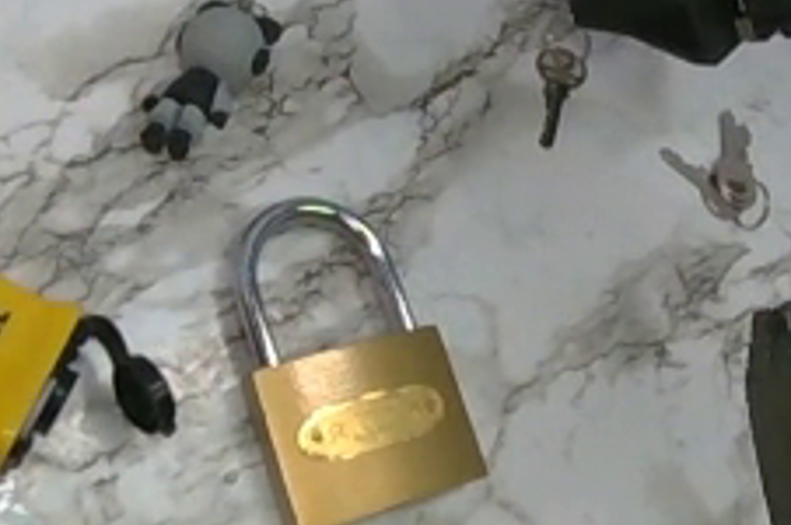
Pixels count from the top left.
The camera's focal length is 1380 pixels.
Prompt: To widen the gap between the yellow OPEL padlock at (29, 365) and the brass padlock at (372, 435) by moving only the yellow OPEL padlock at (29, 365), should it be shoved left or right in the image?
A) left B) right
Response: A

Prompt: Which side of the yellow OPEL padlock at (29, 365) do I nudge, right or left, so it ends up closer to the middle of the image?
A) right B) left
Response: B

